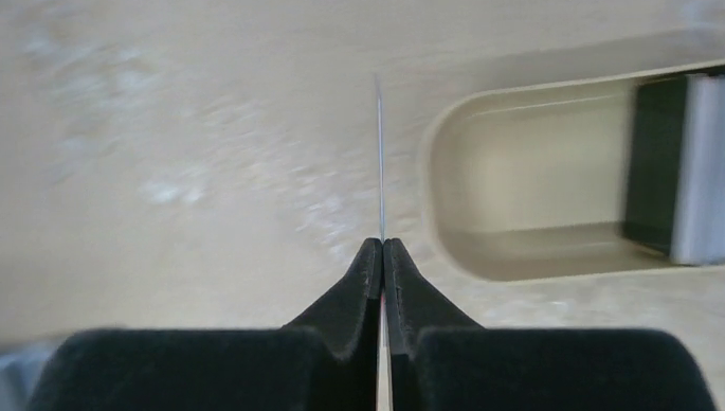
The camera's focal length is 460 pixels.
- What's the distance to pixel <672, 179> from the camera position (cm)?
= 20.9
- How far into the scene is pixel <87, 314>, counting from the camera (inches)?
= 13.6
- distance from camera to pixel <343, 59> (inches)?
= 11.1
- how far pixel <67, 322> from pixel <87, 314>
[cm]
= 1.9
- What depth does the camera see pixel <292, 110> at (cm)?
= 29.3
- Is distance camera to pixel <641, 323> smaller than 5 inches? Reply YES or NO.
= NO
